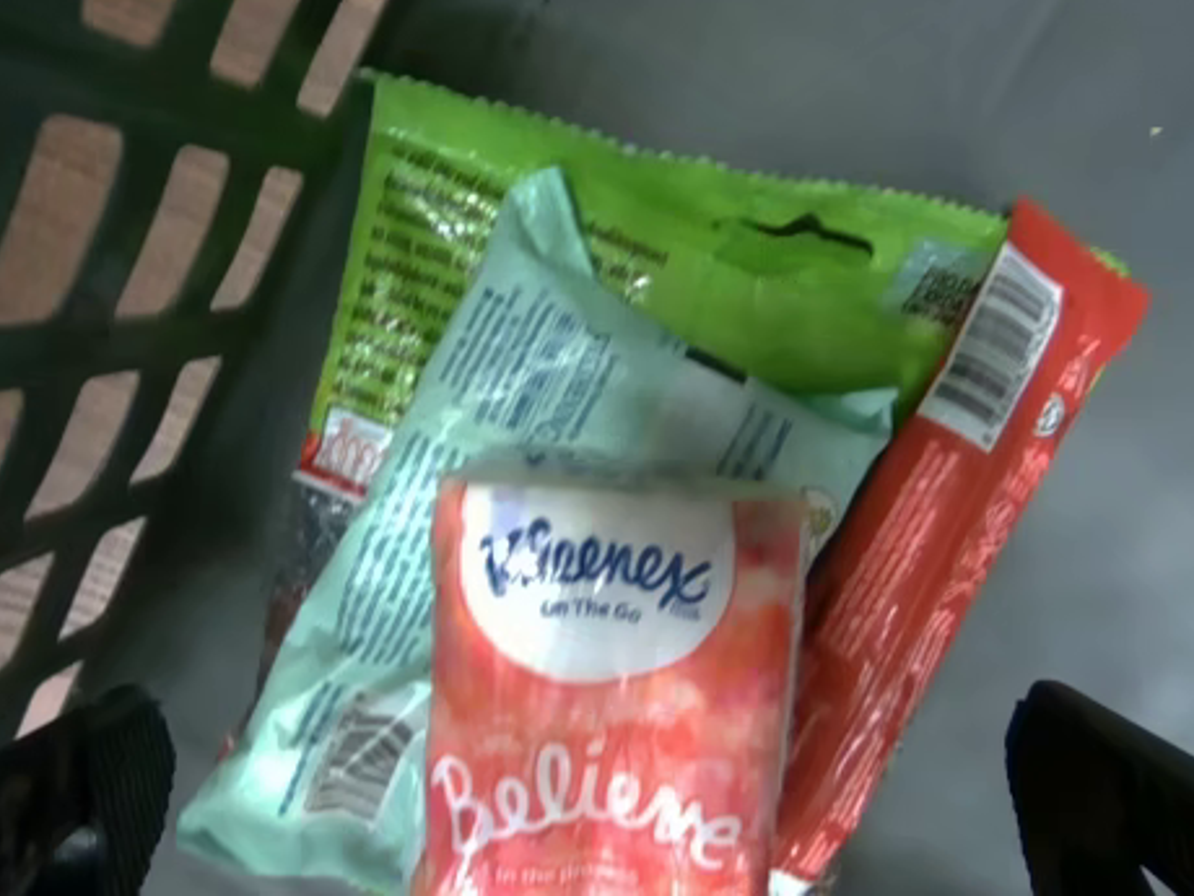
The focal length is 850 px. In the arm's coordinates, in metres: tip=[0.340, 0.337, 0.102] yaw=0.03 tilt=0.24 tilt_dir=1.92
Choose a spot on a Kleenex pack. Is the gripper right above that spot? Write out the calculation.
Kleenex pack: at (619, 689)
Spot straight below the gripper: (592, 678)
Offset right in the image ≈ 0.003 m
Offset up in the image ≈ -0.001 m
Image right, in the arm's axes = (cos(yaw), sin(yaw)) = (cos(0.03), sin(0.03)) = (1.000, 0.030)
Image up, in the arm's axes = (-sin(yaw), cos(yaw)) = (-0.030, 1.000)
Move = offset right · image right + offset up · image up = 0.003 · (1.000, 0.030) + (-0.001) · (-0.030, 1.000) = (0.003, -0.001) m
Target = tip + move = (0.340, 0.337) + (0.003, -0.001) = (0.343, 0.336) m
Distance to move = √(0.003² + (-0.001)²) = 0.003 m
Lined up (within 0.02 m)? 0.003 < 0.02, so yes
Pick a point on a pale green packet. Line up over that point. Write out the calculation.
Pale green packet: at (517, 403)
Spot straight below the gripper: (592, 678)
Offset right in the image ≈ -0.016 m
Offset up in the image ≈ 0.027 m
Image right, in the arm's axes = (cos(yaw), sin(yaw)) = (cos(0.03), sin(0.03)) = (1.000, 0.030)
Image up, in the arm's axes = (-sin(yaw), cos(yaw)) = (-0.030, 1.000)
Move = offset right · image right + offset up · image up = -0.016 · (1.000, 0.030) + 0.027 · (-0.030, 1.000) = (-0.017, 0.027) m
Target = tip + move = (0.340, 0.337) + (-0.017, 0.027) = (0.323, 0.364) m
Distance to move = √((-0.017)² + 0.027²) = 0.032 m
Lined up already (within 0.02 m)? 0.032 ≥ 0.02, so no
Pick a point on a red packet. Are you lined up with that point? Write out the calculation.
Red packet: at (930, 533)
Spot straight below the gripper: (592, 678)
Offset right in the image ≈ 0.053 m
Offset up in the image ≈ 0.005 m
Image right, in the arm's axes = (cos(yaw), sin(yaw)) = (cos(0.03), sin(0.03)) = (1.000, 0.030)
Image up, in the arm's axes = (-sin(yaw), cos(yaw)) = (-0.030, 1.000)
Move = offset right · image right + offset up · image up = 0.053 · (1.000, 0.030) + 0.005 · (-0.030, 1.000) = (0.053, 0.007) m
Target = tip + move = (0.340, 0.337) + (0.053, 0.007) = (0.393, 0.344) m
Distance to move = √(0.053² + 0.007²) = 0.053 m
Lined up (within 0.02 m)? 0.053 ≥ 0.02, so no
